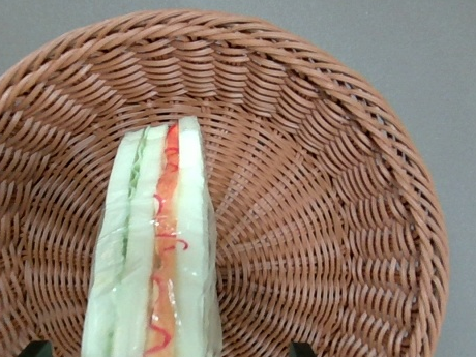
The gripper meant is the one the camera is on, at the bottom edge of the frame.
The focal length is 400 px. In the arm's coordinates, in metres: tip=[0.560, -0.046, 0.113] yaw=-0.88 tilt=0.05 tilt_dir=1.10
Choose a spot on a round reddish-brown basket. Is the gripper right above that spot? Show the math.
Round reddish-brown basket: at (332, 263)
Going straight down, the gripper lands at: (173, 348)
Offset right in the image ≈ 0.095 m
Offset up in the image ≈ 0.011 m
Image right, in the arm's axes = (cos(yaw), sin(yaw)) = (cos(-0.88), sin(-0.88)) = (0.637, -0.771)
Image up, in the arm's axes = (-sin(yaw), cos(yaw)) = (0.771, 0.637)
Move = offset right * image right + offset up * image up = 0.095 * (0.637, -0.771) + 0.011 * (0.771, 0.637) = (0.069, -0.066) m
New position = tip + move = (0.560, -0.046) + (0.069, -0.066) = (0.629, -0.112) m
Length of the move = sqrt(0.069^2 + (-0.066)^2) = 0.095 m
Lined up (within 0.02 m)? 0.095 >= 0.02, so no
